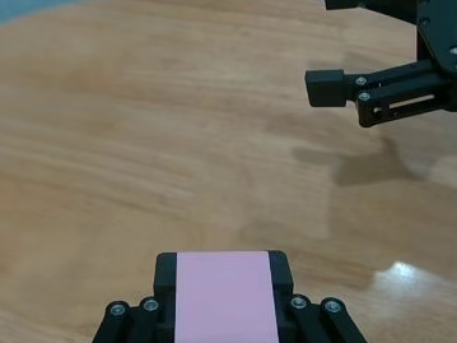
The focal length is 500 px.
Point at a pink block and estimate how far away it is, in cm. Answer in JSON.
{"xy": [225, 306], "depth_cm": 14.2}
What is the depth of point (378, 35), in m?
0.380
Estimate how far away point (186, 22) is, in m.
0.406
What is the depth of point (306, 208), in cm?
28.6
